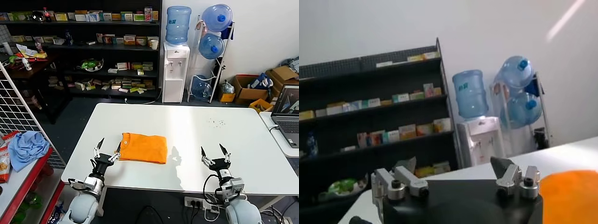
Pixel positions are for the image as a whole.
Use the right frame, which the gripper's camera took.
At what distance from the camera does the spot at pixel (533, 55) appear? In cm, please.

About 208.1cm from the camera.

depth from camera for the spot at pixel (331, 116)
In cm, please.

158.6cm, roughly.

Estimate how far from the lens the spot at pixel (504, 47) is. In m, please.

I'd estimate 2.030m.

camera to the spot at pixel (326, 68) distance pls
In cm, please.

It's about 178.5cm away.

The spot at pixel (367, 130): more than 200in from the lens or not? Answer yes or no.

No.

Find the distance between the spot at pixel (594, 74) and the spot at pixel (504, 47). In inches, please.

Best guess: 42.5in.

